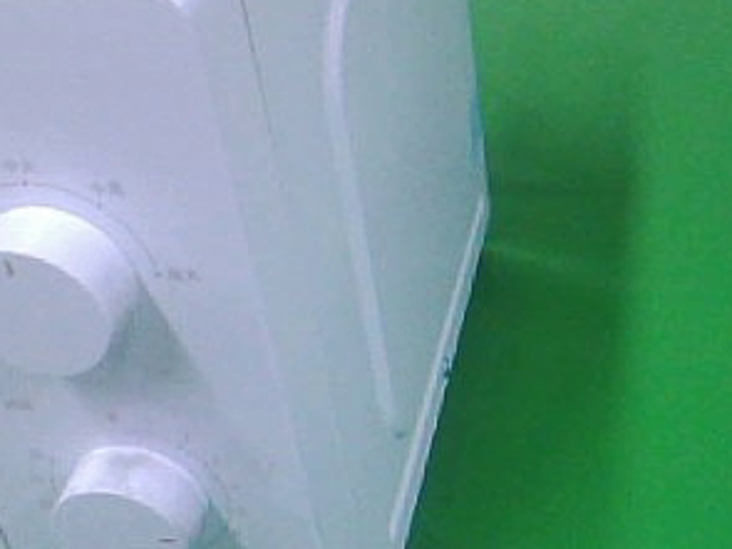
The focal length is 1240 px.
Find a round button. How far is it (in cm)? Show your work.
Pixel: (45, 286)
Edge pixels: (4, 359), (82, 220)
Size in pixels = sqrt((82 - 4)**2 + (359 - 220)**2) = 159 px
Physical size ~ 3.7 cm
Distance = focal length * physical size / size in pixels = 1240 * 3.7 / 159 = 28.9 cm
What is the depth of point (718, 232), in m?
0.583
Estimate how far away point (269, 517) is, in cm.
33.6
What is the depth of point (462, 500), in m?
0.462
